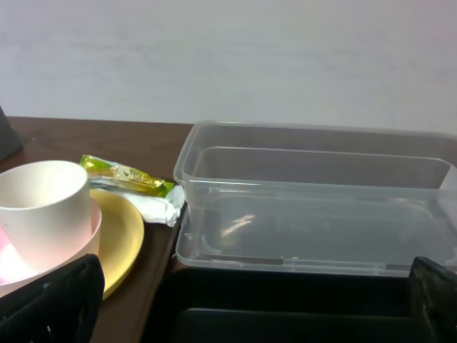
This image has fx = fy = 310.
> If the photo were rotated a quarter turn clockwise, would the green wrapper at column 126, row 173 end up nearer the top or bottom?
top
> Sweeping sideways from the photo's centre, which direction gets you to the edge without ever passing the green wrapper at column 126, row 173, left or right?
right
